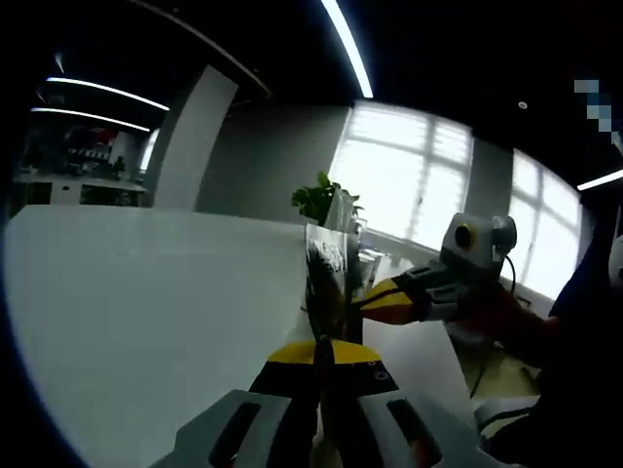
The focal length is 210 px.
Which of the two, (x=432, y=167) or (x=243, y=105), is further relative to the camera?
(x=243, y=105)

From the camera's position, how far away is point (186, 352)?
143mm

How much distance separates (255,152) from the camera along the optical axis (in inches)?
106.74

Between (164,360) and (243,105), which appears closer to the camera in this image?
(164,360)

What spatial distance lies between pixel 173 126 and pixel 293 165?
1716 millimetres

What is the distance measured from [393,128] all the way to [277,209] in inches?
72.80

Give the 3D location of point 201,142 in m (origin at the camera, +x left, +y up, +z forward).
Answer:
(1.586, 1.358, 2.151)

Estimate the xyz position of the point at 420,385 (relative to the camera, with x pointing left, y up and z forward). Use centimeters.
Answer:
(-11.6, -16.4, 18.1)

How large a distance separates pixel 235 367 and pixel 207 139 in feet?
9.721

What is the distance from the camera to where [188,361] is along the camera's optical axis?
5.28 inches

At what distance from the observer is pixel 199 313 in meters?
0.210

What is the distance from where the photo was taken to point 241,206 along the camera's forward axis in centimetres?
278.2

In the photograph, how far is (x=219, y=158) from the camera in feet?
9.548

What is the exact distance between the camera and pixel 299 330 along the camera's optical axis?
0.254 metres

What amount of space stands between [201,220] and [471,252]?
3.015 feet

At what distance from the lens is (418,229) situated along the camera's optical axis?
220.2 cm

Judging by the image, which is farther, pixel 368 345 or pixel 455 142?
pixel 455 142

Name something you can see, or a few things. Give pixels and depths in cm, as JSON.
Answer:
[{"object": "potted plant", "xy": [319, 200], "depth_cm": 100.3}]
